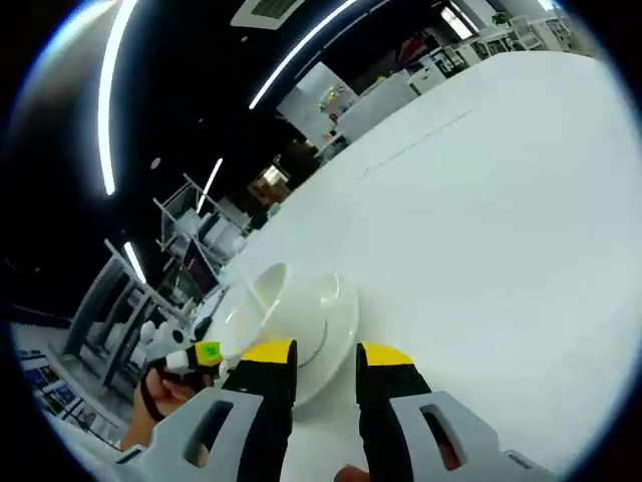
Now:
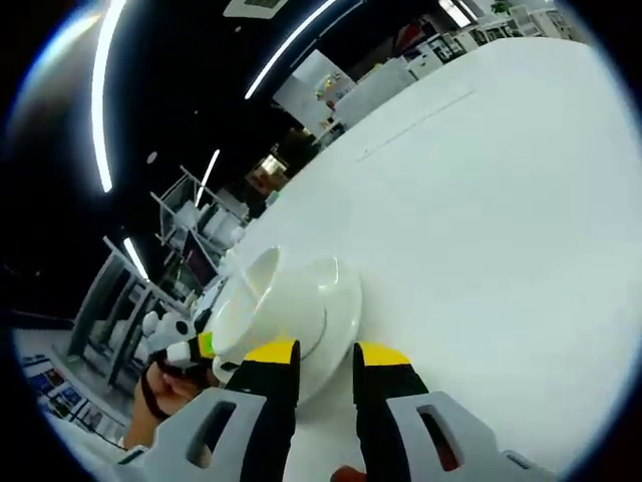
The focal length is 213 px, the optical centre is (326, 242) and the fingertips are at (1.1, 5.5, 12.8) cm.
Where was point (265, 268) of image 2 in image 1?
[273, 282]
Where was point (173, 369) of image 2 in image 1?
[172, 375]
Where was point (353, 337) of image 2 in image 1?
[350, 347]
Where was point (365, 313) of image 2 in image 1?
[362, 325]
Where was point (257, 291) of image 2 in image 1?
[265, 303]
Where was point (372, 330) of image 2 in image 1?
[370, 339]
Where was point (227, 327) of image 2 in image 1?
[233, 337]
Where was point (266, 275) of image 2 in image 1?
[274, 289]
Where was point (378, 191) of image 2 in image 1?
[379, 209]
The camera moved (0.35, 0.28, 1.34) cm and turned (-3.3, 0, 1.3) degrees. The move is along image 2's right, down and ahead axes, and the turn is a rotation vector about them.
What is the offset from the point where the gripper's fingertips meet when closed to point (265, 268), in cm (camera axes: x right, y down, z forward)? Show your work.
Match in image 1: (273, 282)
Lens distortion: small
With the camera's turn undone = (273, 282) rotated by (3.3, 0, -1.3) degrees = (274, 271)
Parallax in x = 274 − 265 = 9 px, too small to triangulate
Depth ≈ 18.4 cm
Right of the camera = (x − centre x) × depth ÷ focal length = (265 − 326) × 18.4 ÷ 213 = -5.3 cm
Down from the camera = (y − centre y) × depth ÷ focal length = (268 − 242) × 18.4 ÷ 213 = 2.2 cm
From the fingertips = (right, down, depth) − fingertips = (-5.3, 2.2, 18.4) − (1.1, 5.5, 12.8) = (-6.4, -3.3, 5.6) cm
Between the fingers? no
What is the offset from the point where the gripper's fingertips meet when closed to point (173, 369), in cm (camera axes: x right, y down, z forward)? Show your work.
Match in image 1: (172, 375)
Lens distortion: too large to triangulate
Depth ≈ 16.8 cm
Right of the camera ≈ -18.1 cm
Down from the camera ≈ 14.9 cm
From the fingertips = (right, down, depth) − fingertips = (-18.1, 14.9, 16.8) − (1.1, 5.5, 12.8) = (-19.2, 9.4, 4.0) cm
Between the fingers? no
